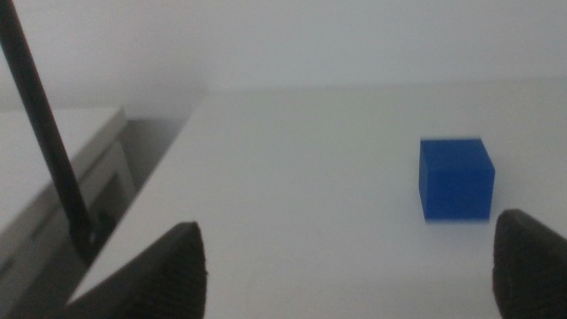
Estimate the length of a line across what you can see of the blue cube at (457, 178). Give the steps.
True size ~ 6.8 cm
Endpoints: (457, 138), (457, 220)
Apparent size = 220 - 138 = 82 px
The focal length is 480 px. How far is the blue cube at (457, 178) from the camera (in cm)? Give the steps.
Distance from the camera = focal length * true size / apparent size = 480 * 6.8 / 82 = 39.8 cm
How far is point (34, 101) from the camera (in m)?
0.411
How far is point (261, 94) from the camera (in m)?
0.658
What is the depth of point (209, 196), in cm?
44.4
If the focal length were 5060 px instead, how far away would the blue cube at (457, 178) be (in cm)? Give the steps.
Distance from the camera = focal length * true size / apparent size = 5060 * 6.8 / 82 = 419.6 cm
